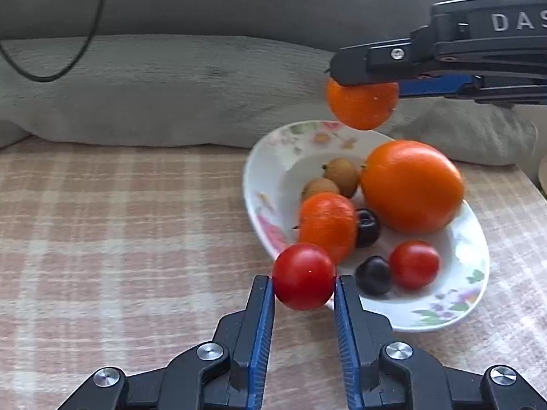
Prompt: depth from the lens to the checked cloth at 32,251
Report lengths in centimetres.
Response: 15cm.

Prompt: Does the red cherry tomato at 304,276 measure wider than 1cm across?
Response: Yes.

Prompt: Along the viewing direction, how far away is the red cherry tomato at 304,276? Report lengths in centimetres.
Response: 11cm.

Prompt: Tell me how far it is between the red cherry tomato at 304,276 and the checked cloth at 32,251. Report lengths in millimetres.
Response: 156mm.

